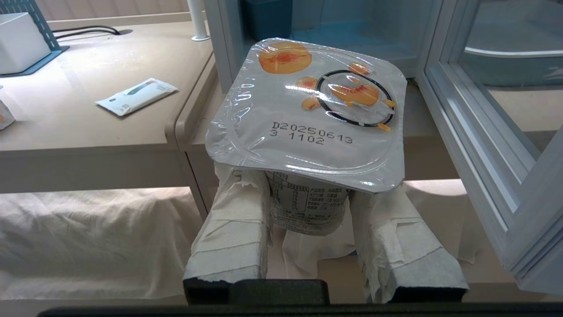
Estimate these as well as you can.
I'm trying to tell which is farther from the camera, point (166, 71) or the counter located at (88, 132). Point (166, 71) is further away.
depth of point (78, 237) 76.3 cm from the camera.
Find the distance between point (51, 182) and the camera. It's 48.8 cm away.
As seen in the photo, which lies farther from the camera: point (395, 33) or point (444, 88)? Point (395, 33), by depth.
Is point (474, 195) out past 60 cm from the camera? Nope
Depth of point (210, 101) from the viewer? 51.7 cm or so.
